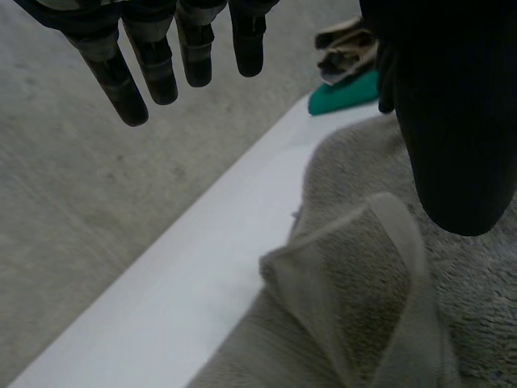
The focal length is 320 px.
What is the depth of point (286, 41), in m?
0.88
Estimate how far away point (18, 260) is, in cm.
51.2
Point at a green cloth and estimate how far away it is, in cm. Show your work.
Position in the image: (327, 99)
Edge pixels: (340, 82), (347, 106)
Apparent size = sqrt((347 - 340)**2 + (106 - 82)**2) = 25 px
Real size ~ 4.4 cm
Distance from the camera = focal length * real size / apparent size = 320 * 4.4 / 25 = 56.3 cm
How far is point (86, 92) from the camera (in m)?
0.58
